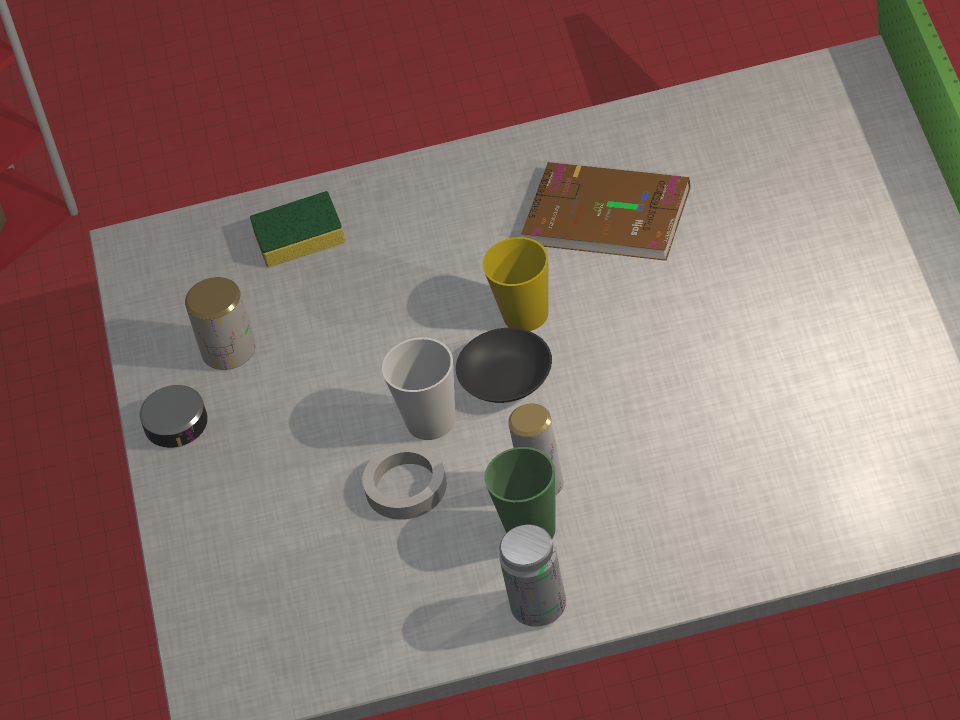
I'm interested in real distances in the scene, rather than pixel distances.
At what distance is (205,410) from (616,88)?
4.904 ft

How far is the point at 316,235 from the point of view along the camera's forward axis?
423.8 centimetres

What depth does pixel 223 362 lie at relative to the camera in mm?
4127

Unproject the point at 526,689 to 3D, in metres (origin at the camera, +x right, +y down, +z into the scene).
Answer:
(0.068, 0.480, 4.542)

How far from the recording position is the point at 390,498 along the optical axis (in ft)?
12.882

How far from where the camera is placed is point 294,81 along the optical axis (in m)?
5.470

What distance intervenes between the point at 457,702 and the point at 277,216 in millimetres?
788

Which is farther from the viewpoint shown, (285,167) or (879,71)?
(285,167)

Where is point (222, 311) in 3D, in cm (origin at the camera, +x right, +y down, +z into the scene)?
(-33.6, -6.3, 406.3)

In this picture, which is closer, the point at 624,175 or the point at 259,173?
the point at 624,175

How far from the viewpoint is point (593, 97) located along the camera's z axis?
5.336 m

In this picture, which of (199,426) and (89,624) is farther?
(89,624)

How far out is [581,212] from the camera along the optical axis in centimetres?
421.1

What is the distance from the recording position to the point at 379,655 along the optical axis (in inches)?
149.50

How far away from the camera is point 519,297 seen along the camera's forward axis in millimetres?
4047

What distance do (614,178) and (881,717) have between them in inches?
34.10

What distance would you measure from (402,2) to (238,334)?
159.4 cm
